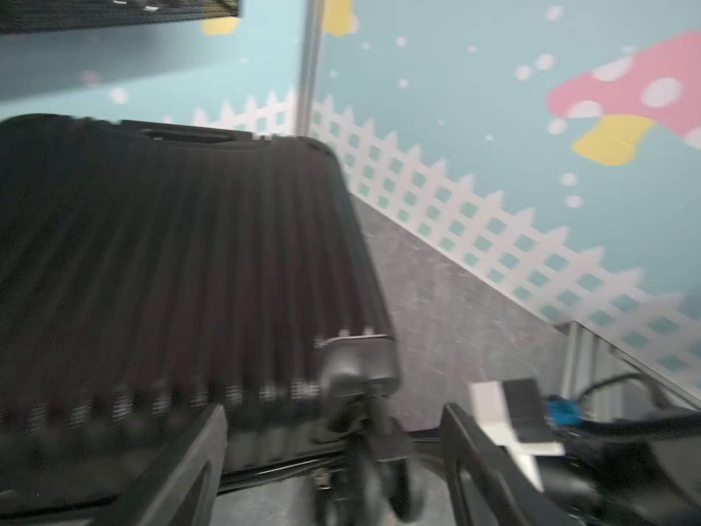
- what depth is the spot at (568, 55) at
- 17.1 inches
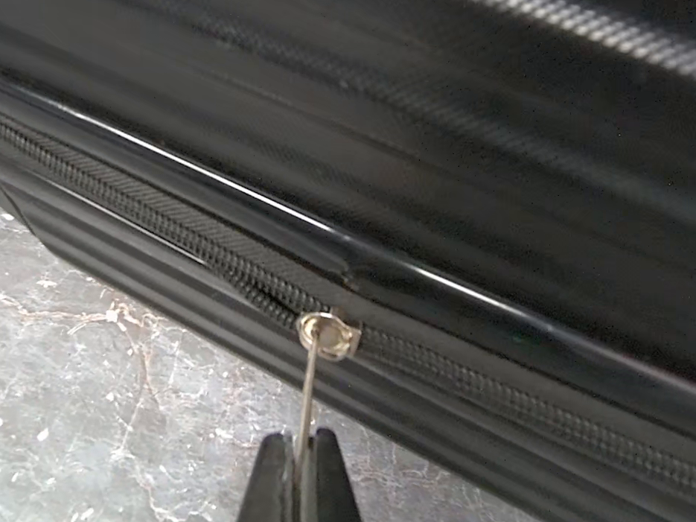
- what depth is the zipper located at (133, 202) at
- 4.3 inches
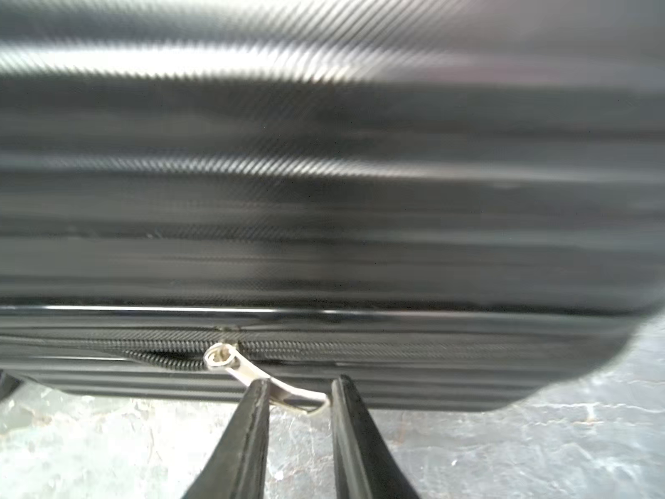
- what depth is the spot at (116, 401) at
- 7.3 inches
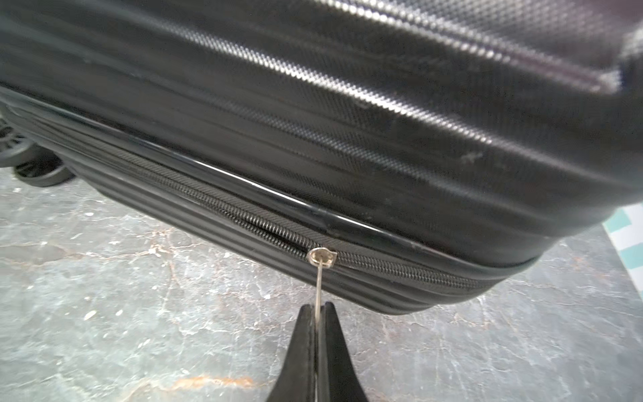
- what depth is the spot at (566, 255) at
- 11.7 inches
